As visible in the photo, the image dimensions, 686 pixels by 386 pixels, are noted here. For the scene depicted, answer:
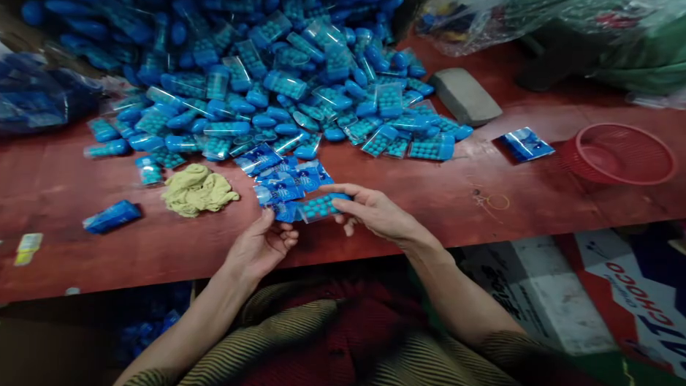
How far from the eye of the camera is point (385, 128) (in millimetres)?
398

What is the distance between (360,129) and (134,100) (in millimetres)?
429

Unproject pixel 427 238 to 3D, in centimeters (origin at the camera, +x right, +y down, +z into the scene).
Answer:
(9.0, 6.5, 27.7)

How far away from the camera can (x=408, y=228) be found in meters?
0.27

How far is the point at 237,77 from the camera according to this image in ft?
1.13

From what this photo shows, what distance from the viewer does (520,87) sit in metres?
0.49

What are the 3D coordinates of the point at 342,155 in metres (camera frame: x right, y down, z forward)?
(-0.003, -0.088, 0.404)

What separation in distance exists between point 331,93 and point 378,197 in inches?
10.22

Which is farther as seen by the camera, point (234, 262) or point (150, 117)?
point (150, 117)

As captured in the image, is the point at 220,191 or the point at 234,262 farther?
the point at 220,191

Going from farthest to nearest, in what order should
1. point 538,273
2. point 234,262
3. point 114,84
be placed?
point 538,273 > point 114,84 > point 234,262

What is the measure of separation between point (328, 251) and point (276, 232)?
8.6 cm

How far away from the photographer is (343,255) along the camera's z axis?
354mm

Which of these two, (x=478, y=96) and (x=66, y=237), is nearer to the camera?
(x=66, y=237)

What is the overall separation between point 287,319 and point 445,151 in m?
0.40

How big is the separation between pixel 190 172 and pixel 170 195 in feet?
0.18

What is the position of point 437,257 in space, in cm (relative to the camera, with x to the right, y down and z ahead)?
(10.1, 9.3, 28.2)

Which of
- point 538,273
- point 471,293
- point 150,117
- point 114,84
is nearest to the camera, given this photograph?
point 471,293

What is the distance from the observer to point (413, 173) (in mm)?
415

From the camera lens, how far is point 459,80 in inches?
16.99

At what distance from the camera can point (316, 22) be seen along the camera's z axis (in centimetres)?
34.1

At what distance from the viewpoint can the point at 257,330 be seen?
259 millimetres

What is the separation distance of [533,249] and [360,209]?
0.85 metres
